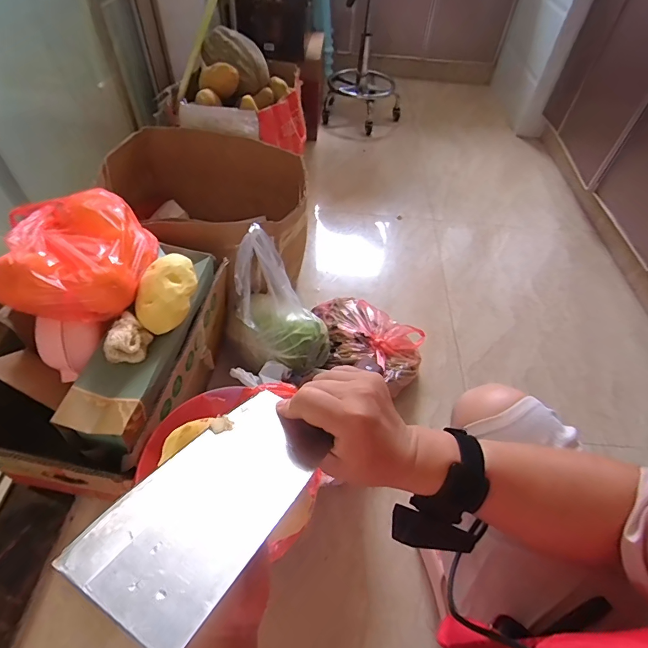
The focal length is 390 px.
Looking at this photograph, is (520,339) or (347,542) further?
(520,339)

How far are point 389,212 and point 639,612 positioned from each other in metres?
1.245

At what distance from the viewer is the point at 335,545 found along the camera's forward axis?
2.411 feet

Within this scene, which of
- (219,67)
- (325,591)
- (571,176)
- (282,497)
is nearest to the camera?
(282,497)

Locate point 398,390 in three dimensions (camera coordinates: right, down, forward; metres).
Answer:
(0.166, 0.149, 0.881)

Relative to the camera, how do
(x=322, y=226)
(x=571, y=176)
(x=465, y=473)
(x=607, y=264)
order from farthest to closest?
(x=322, y=226), (x=571, y=176), (x=607, y=264), (x=465, y=473)

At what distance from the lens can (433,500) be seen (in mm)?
337

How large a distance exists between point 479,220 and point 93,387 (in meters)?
1.346

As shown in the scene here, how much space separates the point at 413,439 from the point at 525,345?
89.0 cm

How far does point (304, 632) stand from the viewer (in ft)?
2.142

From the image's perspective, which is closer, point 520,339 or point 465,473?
point 465,473

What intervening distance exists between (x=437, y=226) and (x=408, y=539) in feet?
4.031

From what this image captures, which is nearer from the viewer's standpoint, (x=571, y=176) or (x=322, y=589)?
(x=322, y=589)

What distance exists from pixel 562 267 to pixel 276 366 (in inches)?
41.58

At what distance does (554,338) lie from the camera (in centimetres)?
109.3

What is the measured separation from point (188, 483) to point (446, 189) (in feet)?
4.935

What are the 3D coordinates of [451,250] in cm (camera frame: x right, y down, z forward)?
(42.6, -24.4, 131.5)

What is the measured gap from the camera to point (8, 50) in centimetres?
154.8

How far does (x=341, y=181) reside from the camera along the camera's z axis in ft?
5.615

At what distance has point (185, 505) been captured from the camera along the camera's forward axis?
243mm

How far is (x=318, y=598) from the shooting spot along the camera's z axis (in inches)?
26.93

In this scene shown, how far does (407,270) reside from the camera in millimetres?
1213

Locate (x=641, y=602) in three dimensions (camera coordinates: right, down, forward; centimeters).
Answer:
(26.4, 23.2, 32.7)
